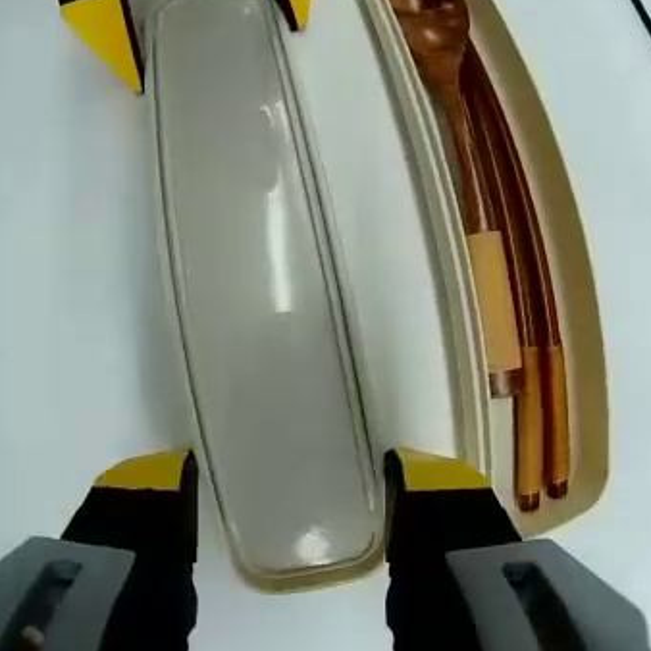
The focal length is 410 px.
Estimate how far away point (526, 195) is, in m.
0.123
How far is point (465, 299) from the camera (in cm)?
11.5
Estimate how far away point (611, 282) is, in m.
0.128
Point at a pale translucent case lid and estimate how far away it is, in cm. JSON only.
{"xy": [284, 453], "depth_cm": 11.7}
